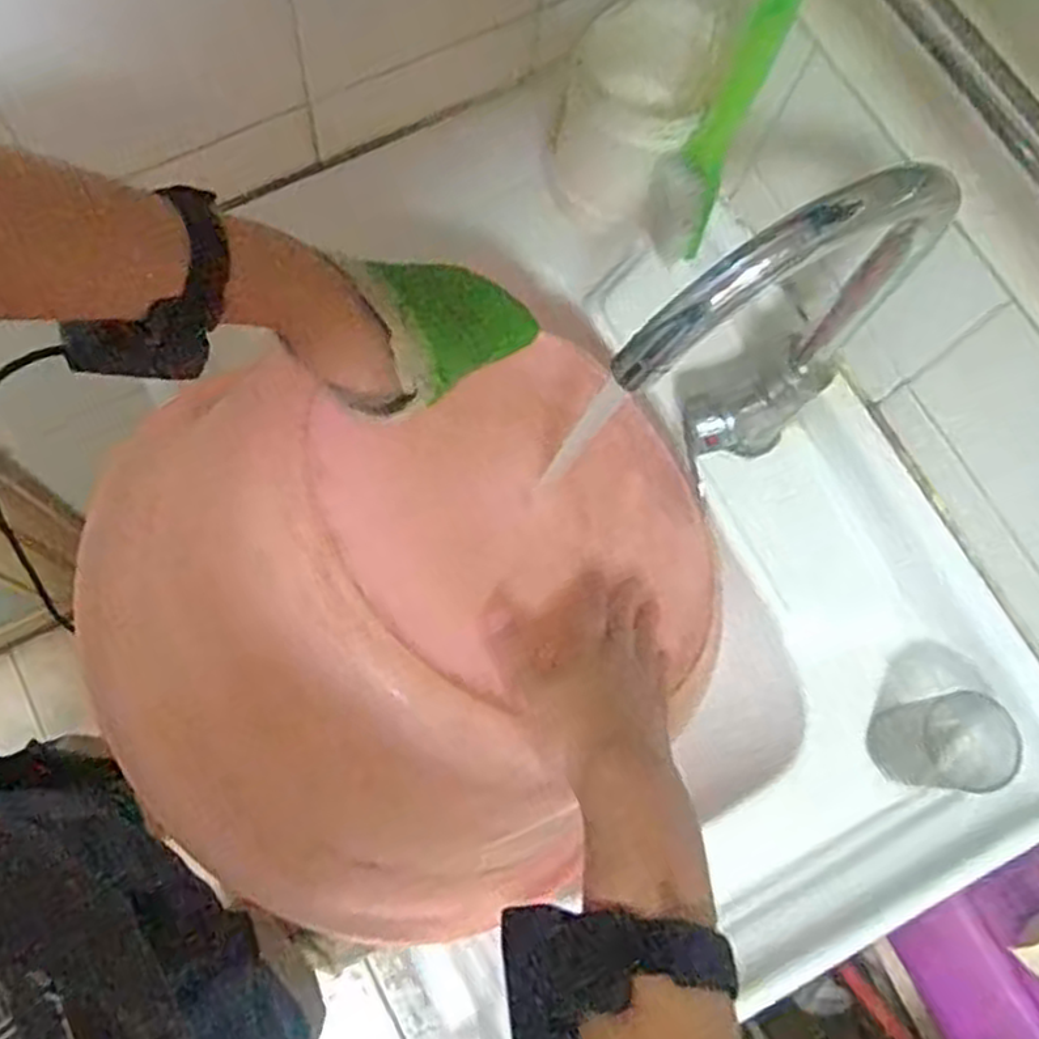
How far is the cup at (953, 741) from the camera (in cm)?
65.1
